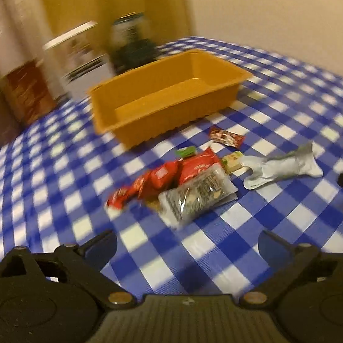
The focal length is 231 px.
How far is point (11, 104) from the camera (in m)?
0.457
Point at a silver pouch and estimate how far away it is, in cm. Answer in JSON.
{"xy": [283, 166], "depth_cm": 26.6}
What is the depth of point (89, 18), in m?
0.531
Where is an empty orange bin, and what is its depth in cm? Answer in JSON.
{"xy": [145, 126], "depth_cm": 34.7}
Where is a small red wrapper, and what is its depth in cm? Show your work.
Position in the image: (226, 136)
Edges: (208, 132), (242, 143)
Apparent size = √((242 − 208)² + (143 − 132)²) = 36 px
Physical size ≈ 5.2 cm
Distance = focal length × physical size / apparent size = 231 × 5.2 / 36 = 33.4 cm
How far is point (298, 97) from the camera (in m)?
0.399
